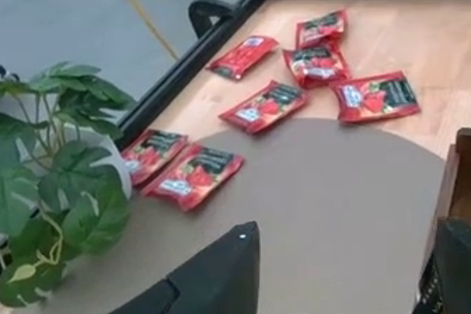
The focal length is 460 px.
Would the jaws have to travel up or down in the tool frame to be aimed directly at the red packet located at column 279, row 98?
down
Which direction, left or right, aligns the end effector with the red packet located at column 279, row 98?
left
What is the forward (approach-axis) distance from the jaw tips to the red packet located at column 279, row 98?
35.8 cm
